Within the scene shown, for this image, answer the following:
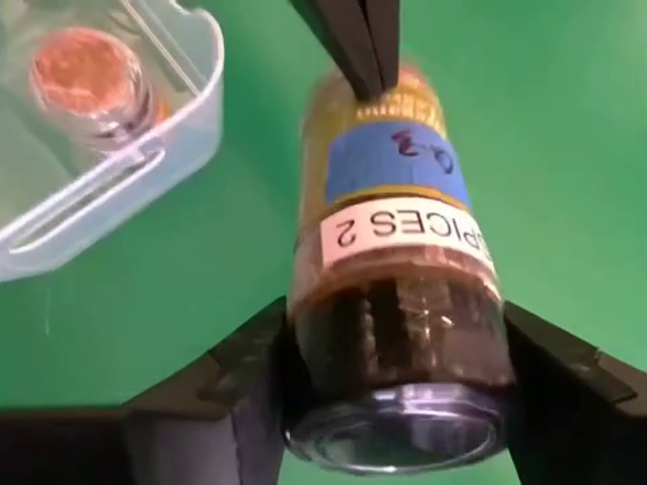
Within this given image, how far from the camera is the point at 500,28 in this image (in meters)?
0.258

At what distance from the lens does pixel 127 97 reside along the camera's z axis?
16.8 centimetres

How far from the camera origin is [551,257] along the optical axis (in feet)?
0.804

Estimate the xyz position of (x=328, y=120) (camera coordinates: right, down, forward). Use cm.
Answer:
(0.1, -3.3, 11.8)

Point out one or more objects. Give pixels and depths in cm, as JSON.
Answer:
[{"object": "spice jar", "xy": [388, 229], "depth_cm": 8.4}, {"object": "lid", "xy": [395, 317], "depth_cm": 7.3}]

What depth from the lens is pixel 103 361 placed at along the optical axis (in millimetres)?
222

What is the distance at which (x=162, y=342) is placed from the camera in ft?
0.738

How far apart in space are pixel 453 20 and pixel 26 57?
234 millimetres

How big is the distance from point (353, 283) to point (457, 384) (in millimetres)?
24

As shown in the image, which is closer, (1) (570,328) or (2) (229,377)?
(2) (229,377)

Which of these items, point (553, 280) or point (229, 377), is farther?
point (553, 280)

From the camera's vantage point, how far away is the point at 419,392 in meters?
0.068

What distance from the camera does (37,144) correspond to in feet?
0.750

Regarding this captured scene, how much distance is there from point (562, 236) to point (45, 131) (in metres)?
0.287

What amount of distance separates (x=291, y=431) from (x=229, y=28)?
0.764 feet

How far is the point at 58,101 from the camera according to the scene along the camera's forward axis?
0.166m

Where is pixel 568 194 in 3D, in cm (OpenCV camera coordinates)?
(14.6, -2.9, 25.0)

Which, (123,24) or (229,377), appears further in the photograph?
(123,24)
